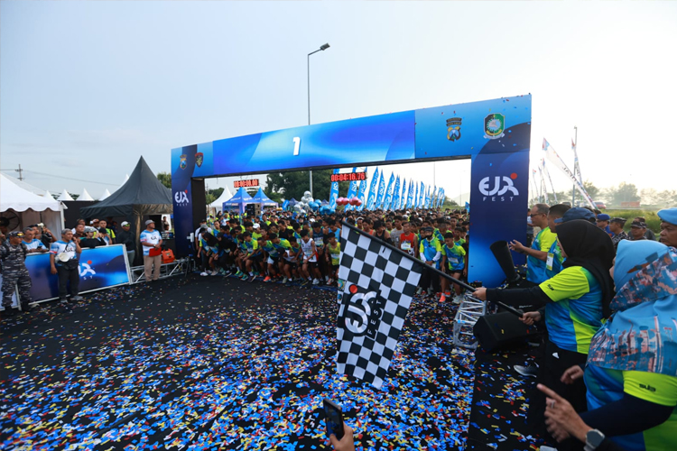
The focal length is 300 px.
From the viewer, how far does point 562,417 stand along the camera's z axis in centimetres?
136

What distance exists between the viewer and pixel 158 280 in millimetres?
9938

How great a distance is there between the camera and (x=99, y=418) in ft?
10.7

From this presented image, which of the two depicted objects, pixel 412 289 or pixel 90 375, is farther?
pixel 90 375

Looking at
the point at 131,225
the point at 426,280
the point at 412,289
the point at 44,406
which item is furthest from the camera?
the point at 131,225

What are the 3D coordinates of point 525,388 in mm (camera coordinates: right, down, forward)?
(2244, 1952, 3580)

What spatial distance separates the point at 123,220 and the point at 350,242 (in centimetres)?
2133

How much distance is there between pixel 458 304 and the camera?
22.1 ft

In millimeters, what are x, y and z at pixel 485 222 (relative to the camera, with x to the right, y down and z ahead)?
(3128, -67, 6371)

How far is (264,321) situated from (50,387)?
308cm

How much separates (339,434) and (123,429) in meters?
3.08

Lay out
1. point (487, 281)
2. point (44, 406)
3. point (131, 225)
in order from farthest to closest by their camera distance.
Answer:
point (131, 225) → point (487, 281) → point (44, 406)

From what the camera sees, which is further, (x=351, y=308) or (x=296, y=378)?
(x=296, y=378)

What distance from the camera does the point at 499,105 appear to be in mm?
6109

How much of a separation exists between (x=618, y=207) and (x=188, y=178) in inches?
1876

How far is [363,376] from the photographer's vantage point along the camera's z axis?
246 cm

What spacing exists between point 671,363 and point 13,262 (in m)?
10.2

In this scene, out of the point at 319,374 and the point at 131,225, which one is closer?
the point at 319,374

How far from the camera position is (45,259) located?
7.65m

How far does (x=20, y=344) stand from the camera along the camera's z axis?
5273 mm

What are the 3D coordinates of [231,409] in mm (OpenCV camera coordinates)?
(-1190, 2054, 3324)

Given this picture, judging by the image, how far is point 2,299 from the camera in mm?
6844

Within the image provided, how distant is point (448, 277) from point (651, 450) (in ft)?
4.53
